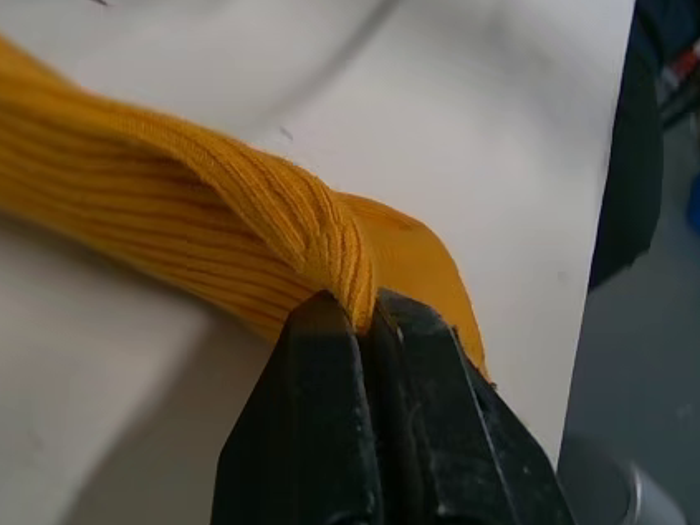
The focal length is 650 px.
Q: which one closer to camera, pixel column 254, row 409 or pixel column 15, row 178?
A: pixel column 254, row 409
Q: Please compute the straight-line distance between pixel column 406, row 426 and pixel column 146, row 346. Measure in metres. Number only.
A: 0.065
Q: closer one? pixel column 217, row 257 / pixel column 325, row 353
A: pixel column 325, row 353
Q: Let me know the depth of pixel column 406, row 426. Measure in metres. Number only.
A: 0.065
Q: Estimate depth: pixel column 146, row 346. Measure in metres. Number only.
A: 0.115
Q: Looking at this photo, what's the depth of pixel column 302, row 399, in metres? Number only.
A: 0.065
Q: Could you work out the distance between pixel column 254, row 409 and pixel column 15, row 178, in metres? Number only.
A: 0.055
